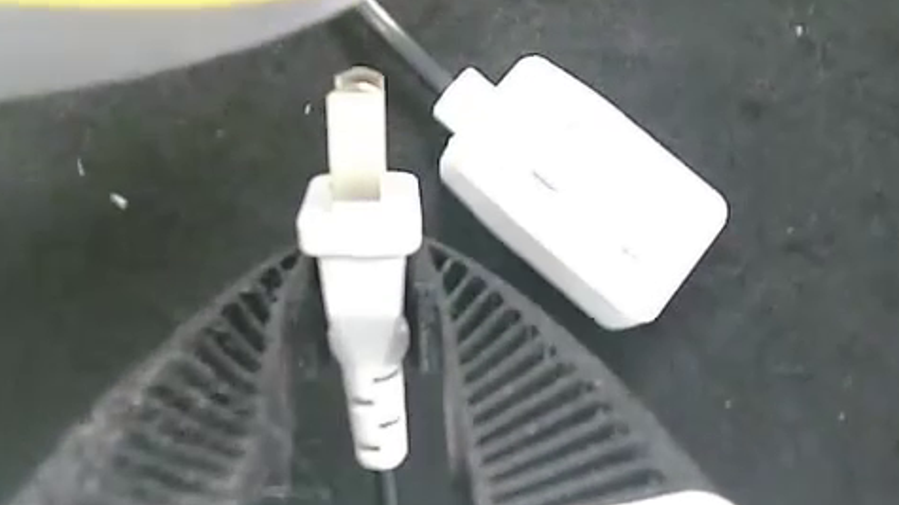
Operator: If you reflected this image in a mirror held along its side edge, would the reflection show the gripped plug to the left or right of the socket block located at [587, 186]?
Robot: right
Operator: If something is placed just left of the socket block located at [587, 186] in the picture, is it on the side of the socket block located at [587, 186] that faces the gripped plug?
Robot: yes
